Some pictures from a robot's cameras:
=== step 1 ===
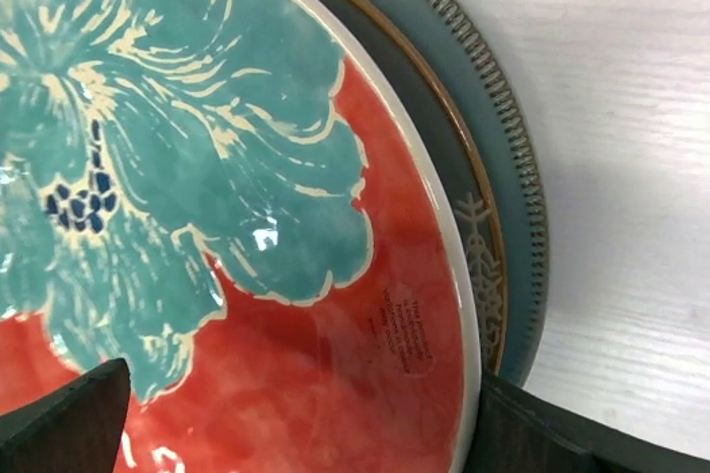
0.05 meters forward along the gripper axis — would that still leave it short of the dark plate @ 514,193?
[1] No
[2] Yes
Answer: 1
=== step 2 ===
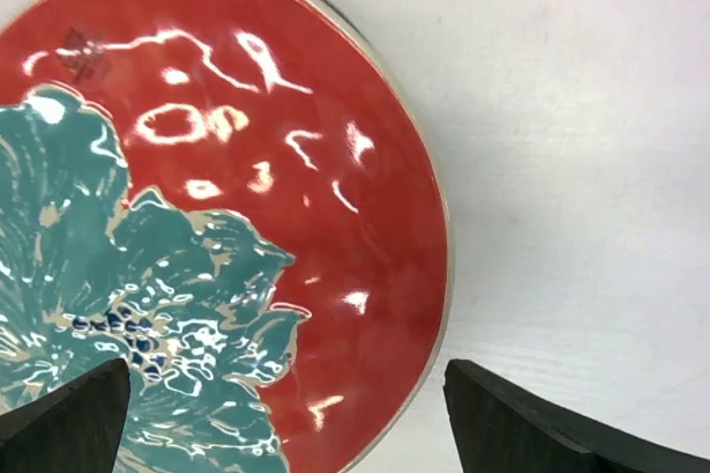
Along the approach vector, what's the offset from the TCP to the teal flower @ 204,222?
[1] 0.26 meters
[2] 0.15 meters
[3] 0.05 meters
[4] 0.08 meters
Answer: 4
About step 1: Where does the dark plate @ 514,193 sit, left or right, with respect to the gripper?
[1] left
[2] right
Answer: 2
